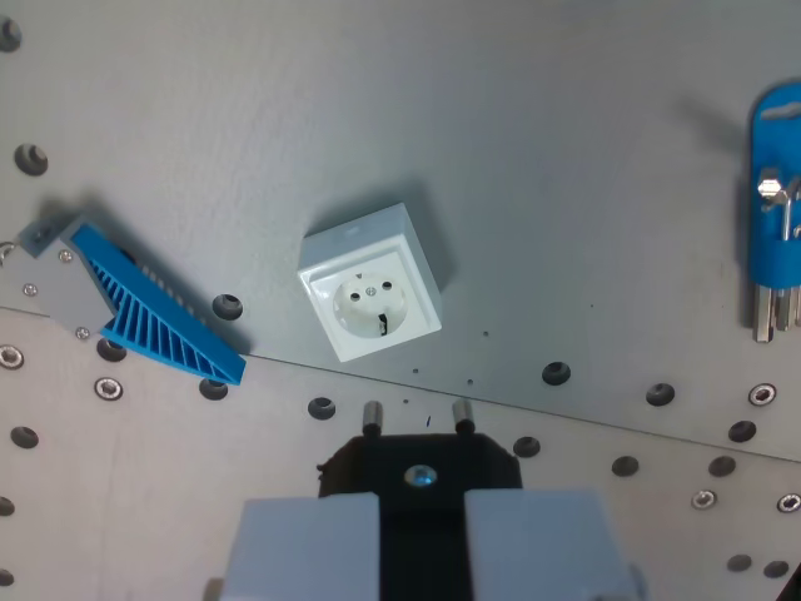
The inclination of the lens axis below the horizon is 63°.
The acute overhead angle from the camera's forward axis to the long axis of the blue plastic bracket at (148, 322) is 44°.
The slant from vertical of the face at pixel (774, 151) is 57°.
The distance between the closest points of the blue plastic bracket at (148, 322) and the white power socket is 7 cm.
